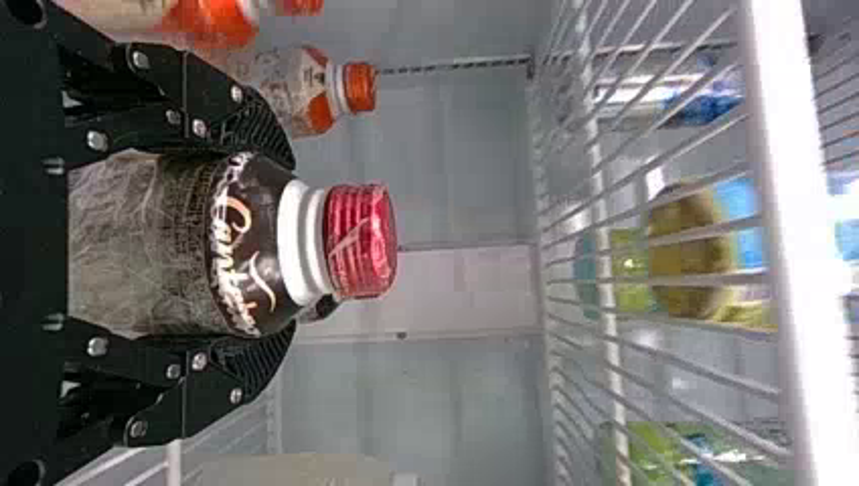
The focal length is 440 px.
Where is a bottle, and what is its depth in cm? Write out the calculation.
Position in the image: (215, 248)
Edge pixels: (232, 156), (232, 333)
Apparent span = 333 - 156 = 177 px
Real span ≈ 5.6 cm
Distance = focal length · real span / apparent span = 440 · 5.6 / 177 = 13.9 cm
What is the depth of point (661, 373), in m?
0.46
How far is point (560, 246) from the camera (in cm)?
40.7
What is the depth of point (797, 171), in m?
0.12
